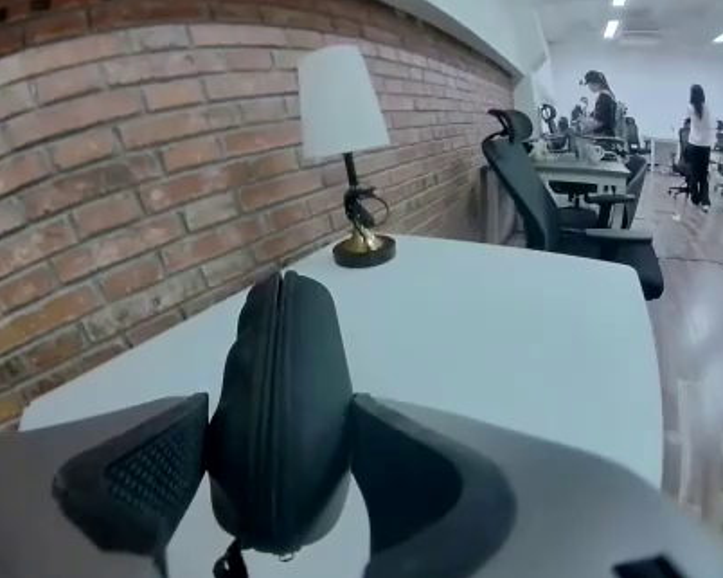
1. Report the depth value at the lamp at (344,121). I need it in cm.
38.2
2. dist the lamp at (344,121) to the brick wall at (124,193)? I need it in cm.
38.2
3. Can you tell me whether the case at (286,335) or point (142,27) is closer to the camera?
case at (286,335)
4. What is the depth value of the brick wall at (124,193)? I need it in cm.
31.3
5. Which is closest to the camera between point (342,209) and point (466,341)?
point (466,341)
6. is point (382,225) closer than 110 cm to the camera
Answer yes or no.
yes
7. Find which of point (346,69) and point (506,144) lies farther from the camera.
point (506,144)
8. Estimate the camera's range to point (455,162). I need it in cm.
122.4
